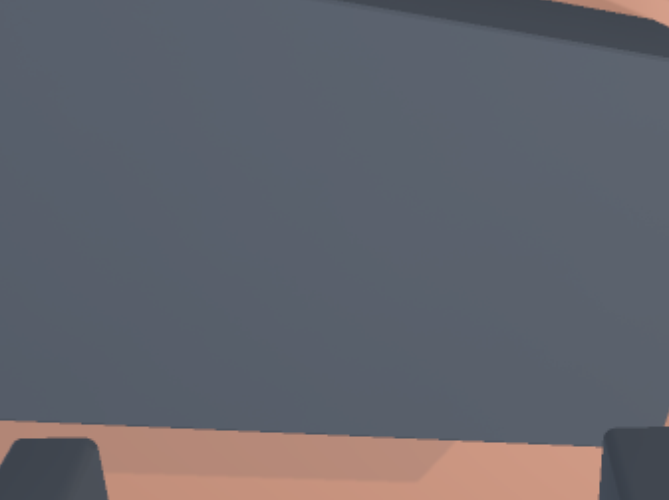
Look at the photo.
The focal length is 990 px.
does the camera sit more than 420 millimetres from the box at column 261, row 187
(Y/N) -> N
how much farther is pixel column 165, row 483 compared to pixel column 527, row 332
Tell me briefly. -> My estimate is 87 millimetres.
Estimate how far from the lens pixel column 225, row 459 is. Tell me briefly. -> Roughly 324 millimetres.
